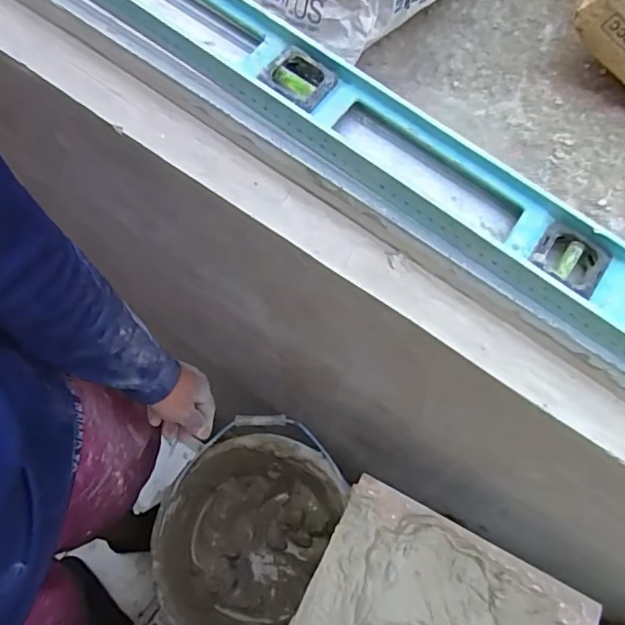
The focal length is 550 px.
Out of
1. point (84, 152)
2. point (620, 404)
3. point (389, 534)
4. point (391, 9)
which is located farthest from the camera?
point (391, 9)

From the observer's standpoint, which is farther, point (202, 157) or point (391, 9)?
point (391, 9)

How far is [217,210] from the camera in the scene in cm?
41.3

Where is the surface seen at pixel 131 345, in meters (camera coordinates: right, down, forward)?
(-0.176, 0.033, 0.519)

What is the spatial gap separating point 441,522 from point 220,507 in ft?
1.421

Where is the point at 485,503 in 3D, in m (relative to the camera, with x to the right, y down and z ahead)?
(0.188, 0.211, 0.610)

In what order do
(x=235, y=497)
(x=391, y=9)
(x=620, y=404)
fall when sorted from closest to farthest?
(x=620, y=404) → (x=391, y=9) → (x=235, y=497)

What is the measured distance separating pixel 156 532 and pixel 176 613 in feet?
0.348

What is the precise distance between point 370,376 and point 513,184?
0.727ft

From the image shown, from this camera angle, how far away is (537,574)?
1.724ft

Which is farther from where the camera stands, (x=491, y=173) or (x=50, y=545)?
(x=50, y=545)

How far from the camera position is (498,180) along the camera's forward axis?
382mm

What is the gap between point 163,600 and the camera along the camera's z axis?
72.0 cm

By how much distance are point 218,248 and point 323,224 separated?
12.2cm

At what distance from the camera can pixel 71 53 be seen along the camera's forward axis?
41.9cm

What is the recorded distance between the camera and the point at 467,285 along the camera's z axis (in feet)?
1.230

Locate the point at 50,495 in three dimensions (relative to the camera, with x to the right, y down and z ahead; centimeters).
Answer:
(-23.1, 16.1, 46.9)

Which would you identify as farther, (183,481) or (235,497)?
(235,497)

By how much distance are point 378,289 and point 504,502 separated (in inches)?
12.42

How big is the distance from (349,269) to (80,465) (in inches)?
14.29

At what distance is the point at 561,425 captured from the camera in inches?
14.74

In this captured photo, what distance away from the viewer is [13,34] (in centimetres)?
41.4

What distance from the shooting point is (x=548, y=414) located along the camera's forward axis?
37.4 centimetres
